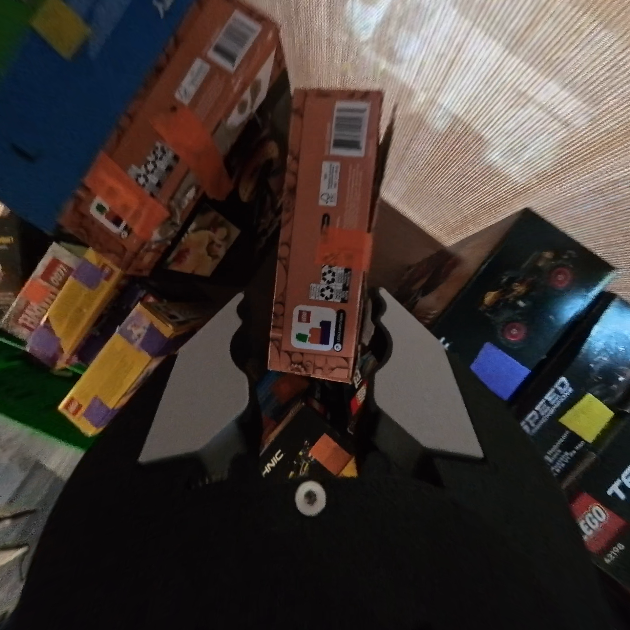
### In terms of depth, which comes first from the camera: the spot at (82, 351) or the spot at (255, 570)? Tell me briefly.
The closer one is the spot at (255, 570).

### Of the two, the spot at (33, 220) and the spot at (129, 381), which one is farther back? Tell me briefly.
The spot at (129, 381) is deeper.

### How far from the camera would you say the spot at (589, 457) is? Roughly is fine. Tell me briefly.
That's 17 cm.

### Need depth of the spot at (441, 394) from the camera. Roughly is fine. Tell me briefly.
About 8 cm from the camera.

### Can you tell how far the spot at (483, 176) is from the camera? Roughly is fine. Tell me briefly.
I'd estimate 26 cm.

### Between the spot at (129, 381) and the spot at (589, 457), how far is it? Roughly is fine. Tell me briefly.
approx 37 cm

